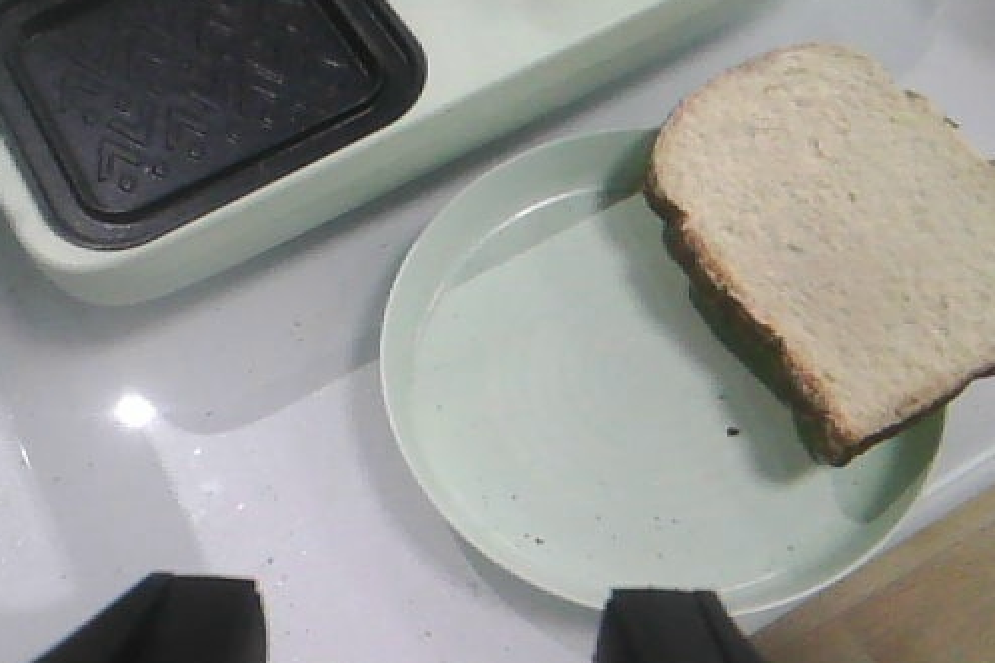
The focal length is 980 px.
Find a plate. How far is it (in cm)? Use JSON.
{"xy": [595, 387], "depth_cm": 34.1}
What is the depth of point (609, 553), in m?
0.32
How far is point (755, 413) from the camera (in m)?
0.34
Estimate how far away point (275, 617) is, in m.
0.32
